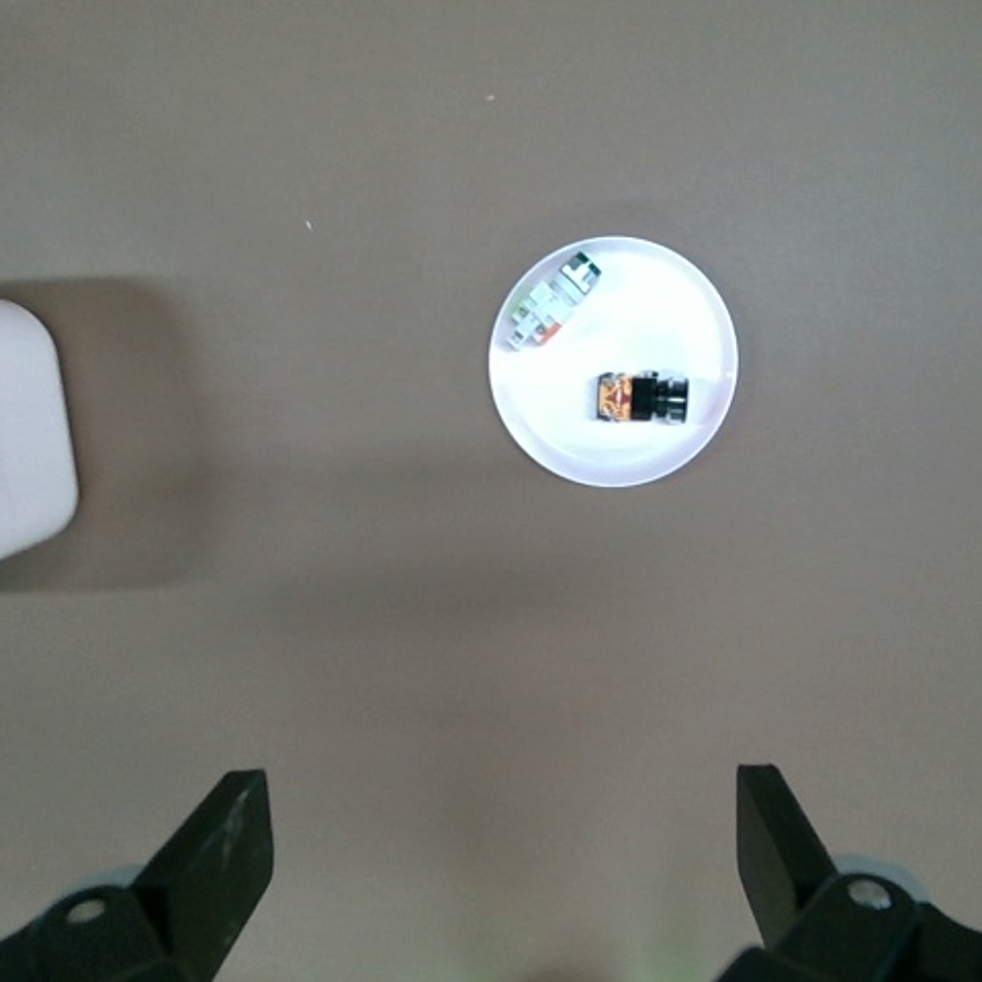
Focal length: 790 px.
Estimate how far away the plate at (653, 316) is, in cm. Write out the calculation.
True span: about 18.5 cm
Opposite edges: (489, 362), (737, 362)
Span in the image = 737 - 489 = 248 px
Depth = focal length * true span / span in the image = 790 * 18.5 / 248 = 58.9 cm
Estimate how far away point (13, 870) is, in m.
0.734
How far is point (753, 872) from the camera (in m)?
0.133
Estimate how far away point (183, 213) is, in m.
0.614
